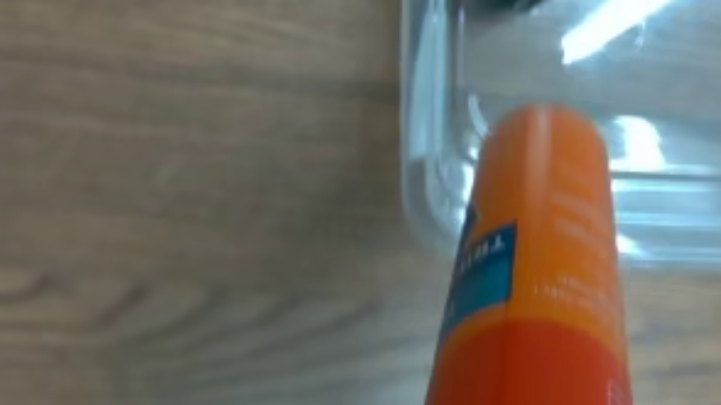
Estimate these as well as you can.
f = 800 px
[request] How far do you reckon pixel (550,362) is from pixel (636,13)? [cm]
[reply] The 3D distance between pixel (550,362) and pixel (636,13) comes to 25 cm.
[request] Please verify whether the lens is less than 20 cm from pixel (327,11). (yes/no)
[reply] no
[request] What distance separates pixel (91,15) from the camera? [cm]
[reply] As far as I can tell, pixel (91,15) is 33 cm from the camera.
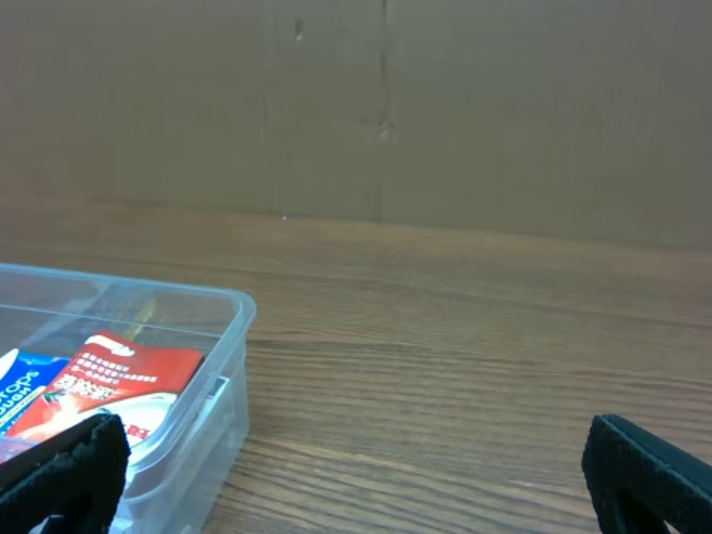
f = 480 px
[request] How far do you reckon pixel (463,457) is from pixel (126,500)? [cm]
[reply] The 3D distance between pixel (463,457) and pixel (126,500) comes to 20 cm.
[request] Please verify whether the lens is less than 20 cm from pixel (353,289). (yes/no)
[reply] no
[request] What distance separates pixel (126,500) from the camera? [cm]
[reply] As far as I can tell, pixel (126,500) is 21 cm from the camera.
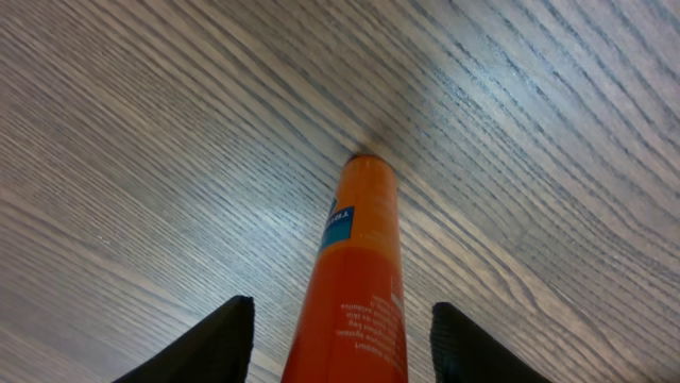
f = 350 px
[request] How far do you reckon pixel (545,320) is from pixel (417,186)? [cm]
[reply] The 3D distance between pixel (545,320) and pixel (417,186) comes to 11 cm.
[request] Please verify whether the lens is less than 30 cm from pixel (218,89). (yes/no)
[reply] yes
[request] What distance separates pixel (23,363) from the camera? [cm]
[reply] As far as I can tell, pixel (23,363) is 27 cm from the camera.
